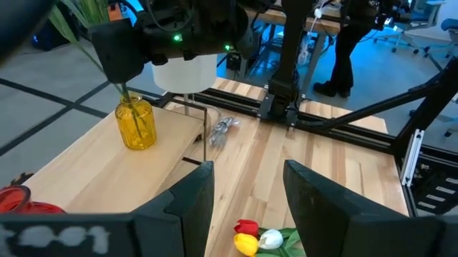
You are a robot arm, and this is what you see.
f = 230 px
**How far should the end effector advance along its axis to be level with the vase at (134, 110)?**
The vase at (134, 110) lies ahead of the gripper tips, along the gripper axis, by 0.276 m.

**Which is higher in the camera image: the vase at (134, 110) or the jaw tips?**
In the camera image, the vase at (134, 110) appears higher than the jaw tips.

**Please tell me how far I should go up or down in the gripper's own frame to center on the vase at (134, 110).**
The gripper's vertical error to the vase at (134, 110), expressed in its own frame, is 0.044 m down.

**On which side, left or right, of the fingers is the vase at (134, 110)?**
The vase at (134, 110) is positioned to the gripper's left.

